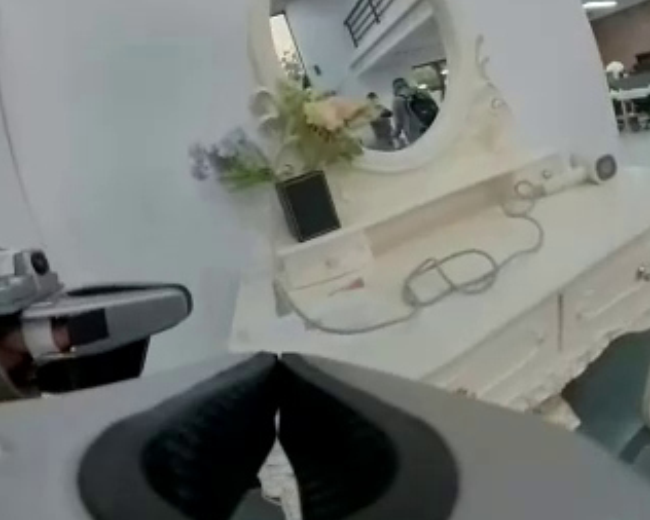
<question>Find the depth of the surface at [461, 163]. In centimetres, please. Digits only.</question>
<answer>74.2</answer>
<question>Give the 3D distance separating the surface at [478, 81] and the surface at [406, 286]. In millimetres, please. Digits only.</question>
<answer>586</answer>
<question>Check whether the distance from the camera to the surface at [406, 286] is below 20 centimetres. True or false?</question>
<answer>false</answer>
